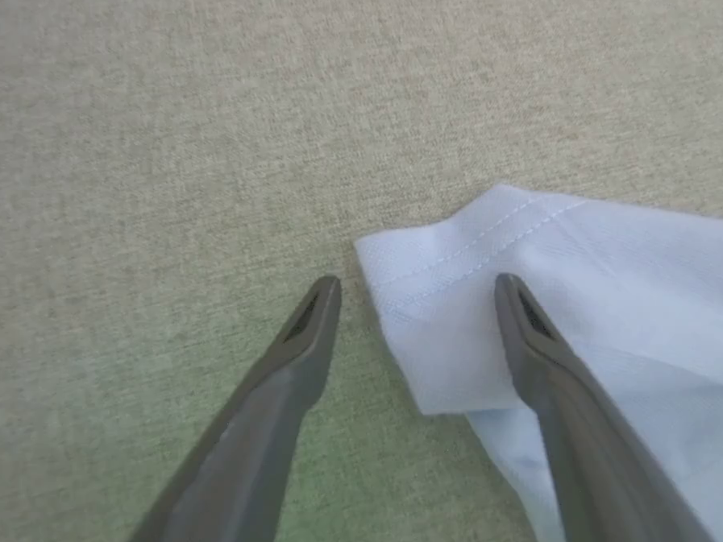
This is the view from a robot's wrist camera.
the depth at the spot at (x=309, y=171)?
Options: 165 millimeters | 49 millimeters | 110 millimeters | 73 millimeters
110 millimeters
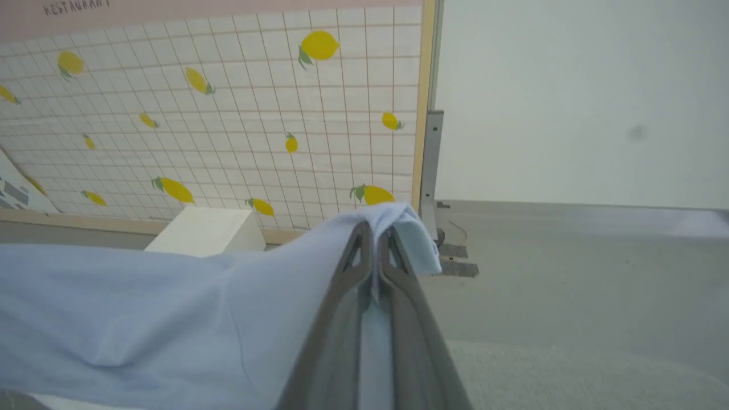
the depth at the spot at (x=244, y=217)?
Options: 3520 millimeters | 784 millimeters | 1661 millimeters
784 millimeters
